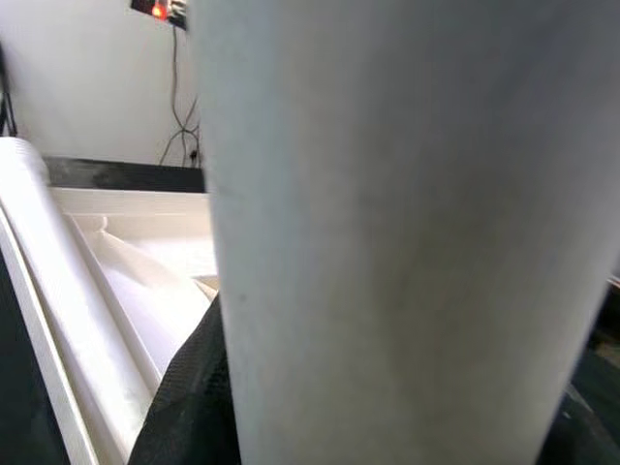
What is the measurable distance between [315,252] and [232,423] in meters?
0.04

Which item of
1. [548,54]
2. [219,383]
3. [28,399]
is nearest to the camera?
[548,54]

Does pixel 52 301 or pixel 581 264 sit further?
pixel 52 301

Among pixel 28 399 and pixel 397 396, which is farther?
pixel 28 399

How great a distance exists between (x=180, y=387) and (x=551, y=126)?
63 mm

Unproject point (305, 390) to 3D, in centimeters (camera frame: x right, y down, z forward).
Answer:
(-0.1, 2.4, 5.9)

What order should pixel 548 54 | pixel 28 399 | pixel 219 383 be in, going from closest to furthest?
pixel 548 54 → pixel 219 383 → pixel 28 399

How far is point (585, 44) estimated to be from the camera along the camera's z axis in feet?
0.13

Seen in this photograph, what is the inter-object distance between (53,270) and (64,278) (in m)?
0.01

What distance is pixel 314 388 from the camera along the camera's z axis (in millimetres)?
58

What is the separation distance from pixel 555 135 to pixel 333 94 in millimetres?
25

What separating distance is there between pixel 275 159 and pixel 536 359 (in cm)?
4.8

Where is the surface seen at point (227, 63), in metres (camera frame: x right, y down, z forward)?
(-0.010, -0.019, 0.046)

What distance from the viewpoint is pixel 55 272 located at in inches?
9.93

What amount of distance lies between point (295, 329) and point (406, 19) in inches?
1.57

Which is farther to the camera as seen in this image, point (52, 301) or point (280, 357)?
point (52, 301)

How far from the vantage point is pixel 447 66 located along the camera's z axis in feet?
0.13

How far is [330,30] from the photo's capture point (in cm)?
4.1

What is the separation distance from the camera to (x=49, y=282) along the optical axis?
24.9 cm

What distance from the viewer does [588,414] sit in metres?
0.07

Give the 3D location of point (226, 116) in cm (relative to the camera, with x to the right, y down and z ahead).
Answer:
(-1.0, -1.4, 4.9)

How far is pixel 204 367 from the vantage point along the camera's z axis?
6.4 cm

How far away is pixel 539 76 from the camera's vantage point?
41 mm
